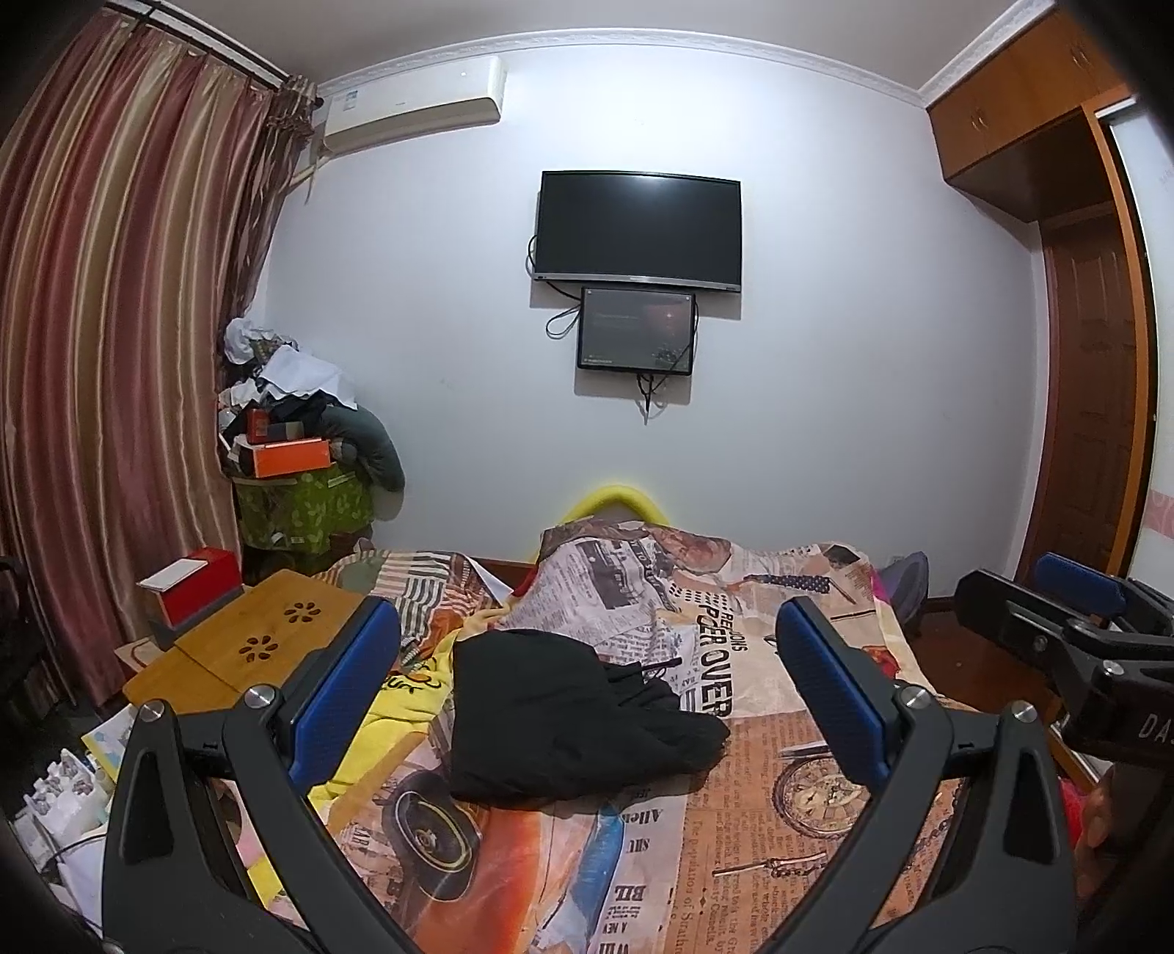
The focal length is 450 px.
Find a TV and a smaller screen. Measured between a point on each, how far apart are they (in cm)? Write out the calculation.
TV: at (637, 223), depth ≈ 138.5 cm
Smaller screen: at (635, 329), depth ≈ 145.9 cm
Gap in the image plane ≈ 38.4 cm
Depth gap = 145.9 - 138.5 = 7.4 cm
Total distance = √(gap in the image plane² + depth gap²) = √(38.4² + 7.4²) = 39.1 cm
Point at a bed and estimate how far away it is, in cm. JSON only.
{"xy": [808, 815], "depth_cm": 30.0}
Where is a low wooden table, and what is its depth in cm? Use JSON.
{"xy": [243, 646], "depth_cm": 57.0}
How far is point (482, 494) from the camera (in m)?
1.701
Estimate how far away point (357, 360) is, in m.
1.632
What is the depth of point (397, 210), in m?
1.502
